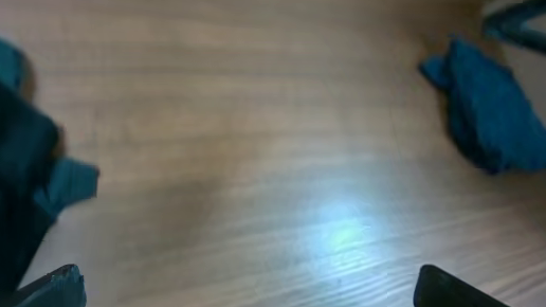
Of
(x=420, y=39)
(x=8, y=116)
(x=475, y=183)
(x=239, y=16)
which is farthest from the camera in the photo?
(x=420, y=39)

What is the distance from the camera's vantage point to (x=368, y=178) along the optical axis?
0.543m

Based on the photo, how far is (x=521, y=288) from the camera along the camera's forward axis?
0.599 meters

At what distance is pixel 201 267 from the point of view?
38.4 centimetres

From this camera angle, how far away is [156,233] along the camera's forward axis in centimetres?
37.5

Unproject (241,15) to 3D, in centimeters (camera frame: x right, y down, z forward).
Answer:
(-5.1, -22.3, 55.7)

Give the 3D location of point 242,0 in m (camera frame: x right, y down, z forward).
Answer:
(-0.051, -0.253, 0.571)

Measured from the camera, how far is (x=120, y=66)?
43.3 centimetres

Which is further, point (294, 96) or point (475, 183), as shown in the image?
point (475, 183)

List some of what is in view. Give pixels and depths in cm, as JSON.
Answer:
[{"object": "dark blue garment", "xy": [490, 107], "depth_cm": 66.8}]

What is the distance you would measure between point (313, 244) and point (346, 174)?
0.415 ft

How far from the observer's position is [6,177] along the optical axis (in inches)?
11.41

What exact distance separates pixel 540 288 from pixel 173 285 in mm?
636

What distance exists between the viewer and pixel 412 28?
0.757 metres

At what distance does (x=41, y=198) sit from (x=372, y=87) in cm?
53.4

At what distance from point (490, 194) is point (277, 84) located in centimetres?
45.5

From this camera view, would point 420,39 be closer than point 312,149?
No

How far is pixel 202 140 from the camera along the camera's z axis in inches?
17.48
